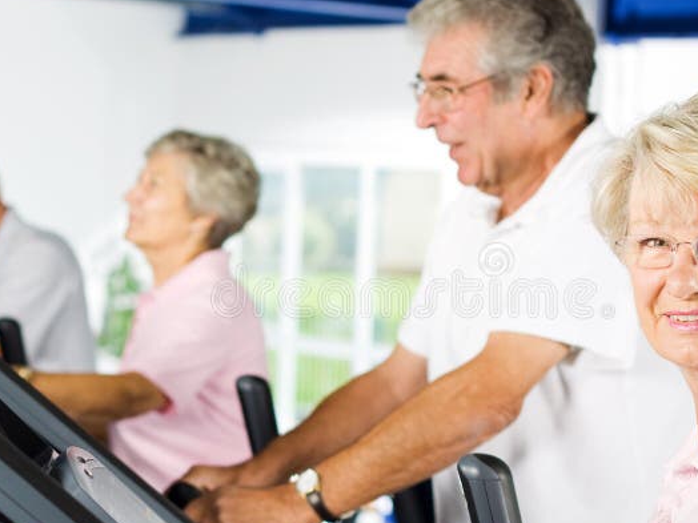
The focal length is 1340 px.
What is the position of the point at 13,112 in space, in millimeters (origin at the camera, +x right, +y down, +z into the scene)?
(-2634, -1174, 10671)

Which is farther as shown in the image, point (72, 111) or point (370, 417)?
point (72, 111)

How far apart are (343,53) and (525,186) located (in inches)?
284

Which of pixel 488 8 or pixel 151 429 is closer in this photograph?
pixel 488 8

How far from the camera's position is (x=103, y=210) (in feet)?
36.3

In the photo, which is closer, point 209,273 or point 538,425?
point 538,425

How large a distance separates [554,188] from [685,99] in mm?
734

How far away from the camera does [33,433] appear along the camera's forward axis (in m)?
1.55

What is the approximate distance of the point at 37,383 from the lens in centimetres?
266

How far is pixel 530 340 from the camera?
80.6 inches

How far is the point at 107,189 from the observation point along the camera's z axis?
36.4 ft

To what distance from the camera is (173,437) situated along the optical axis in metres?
2.92

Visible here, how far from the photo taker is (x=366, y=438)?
2.04 metres

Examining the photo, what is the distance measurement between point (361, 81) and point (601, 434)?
7.25m

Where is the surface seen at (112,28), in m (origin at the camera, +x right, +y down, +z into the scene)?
(-1.91, -1.88, 10.91)

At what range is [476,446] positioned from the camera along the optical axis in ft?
6.81

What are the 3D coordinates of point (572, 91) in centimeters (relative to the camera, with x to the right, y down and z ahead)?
(39, -30, 231)

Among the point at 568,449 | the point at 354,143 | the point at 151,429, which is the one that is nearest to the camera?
the point at 568,449

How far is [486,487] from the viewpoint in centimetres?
140

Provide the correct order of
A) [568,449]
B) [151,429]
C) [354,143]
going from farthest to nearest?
[354,143] → [151,429] → [568,449]

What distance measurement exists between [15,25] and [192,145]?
807cm

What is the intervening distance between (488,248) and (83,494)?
1172mm

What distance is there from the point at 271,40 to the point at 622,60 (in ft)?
11.9
